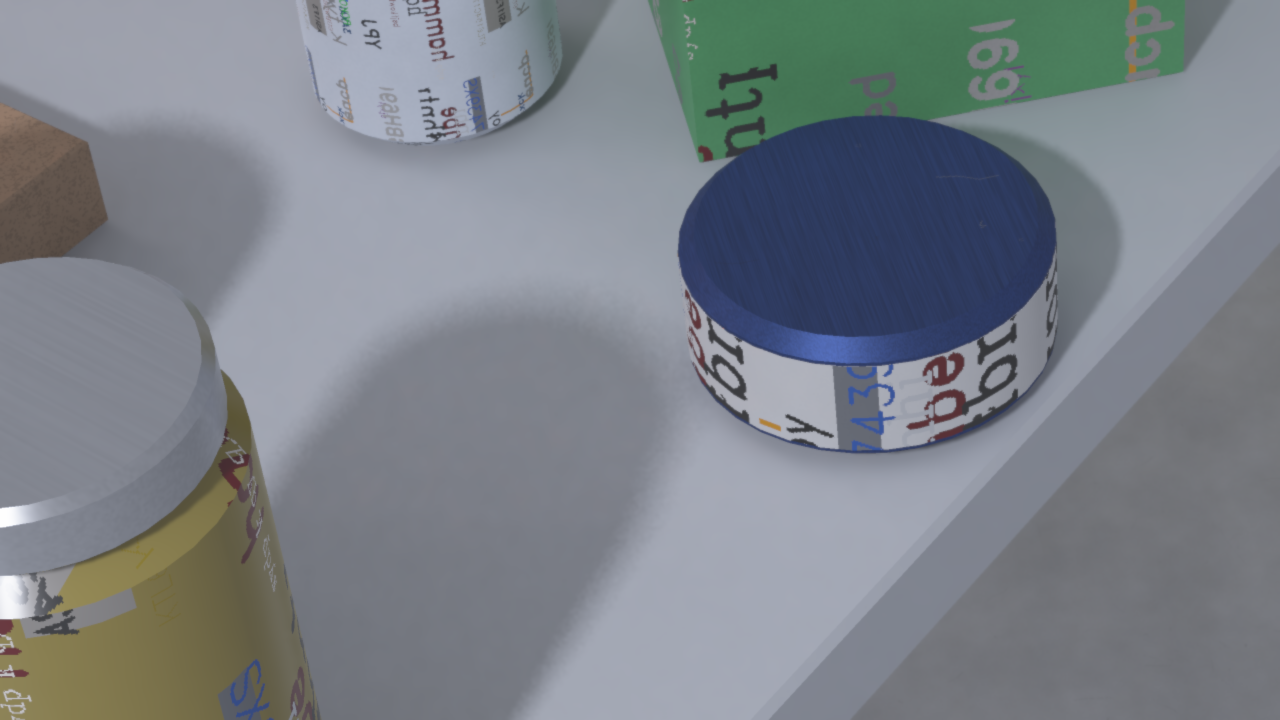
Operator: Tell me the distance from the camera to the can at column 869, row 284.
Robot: Roughly 0.711 m
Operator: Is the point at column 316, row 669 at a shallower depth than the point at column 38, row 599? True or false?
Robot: False
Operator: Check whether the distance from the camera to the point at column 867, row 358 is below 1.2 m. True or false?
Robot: True
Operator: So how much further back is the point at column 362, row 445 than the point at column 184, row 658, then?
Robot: Roughly 0.197 m
